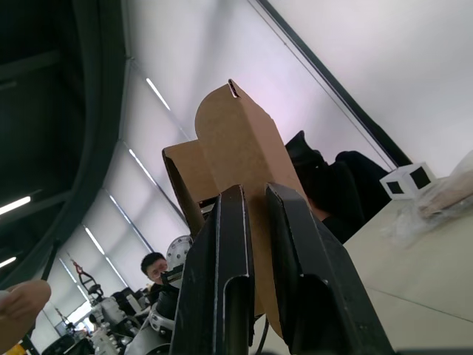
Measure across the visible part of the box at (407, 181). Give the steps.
Real span ≈ 12.2 cm
Endpoints: (389, 194), (429, 167)
Apparent span = √((429 − 389)² + (194 − 167)²) = 48 px
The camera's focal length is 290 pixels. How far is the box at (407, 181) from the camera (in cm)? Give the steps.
Depth = focal length × real span / apparent span = 290 × 12.2 / 48 = 73.7 cm
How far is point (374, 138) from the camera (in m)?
1.10
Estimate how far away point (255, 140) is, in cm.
11.2
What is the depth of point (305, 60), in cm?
116.0
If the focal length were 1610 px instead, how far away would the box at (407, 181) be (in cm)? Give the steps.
Depth = focal length × real span / apparent span = 1610 × 12.2 / 48 = 409.2 cm
